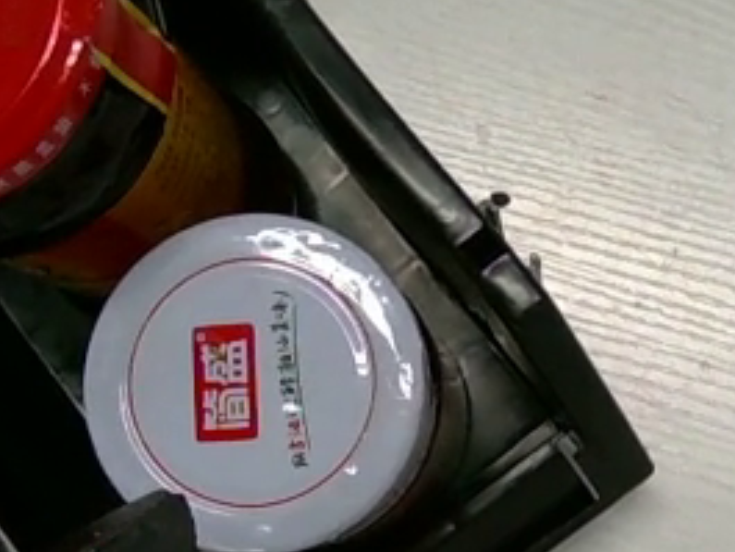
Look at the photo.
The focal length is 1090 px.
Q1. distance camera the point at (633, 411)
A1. 27.6cm.

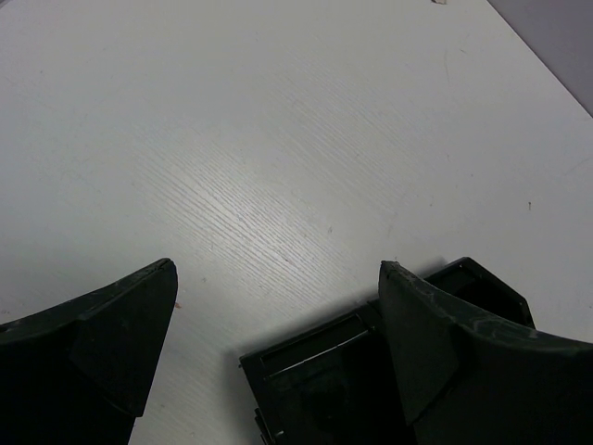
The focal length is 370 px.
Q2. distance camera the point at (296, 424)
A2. 31.6cm.

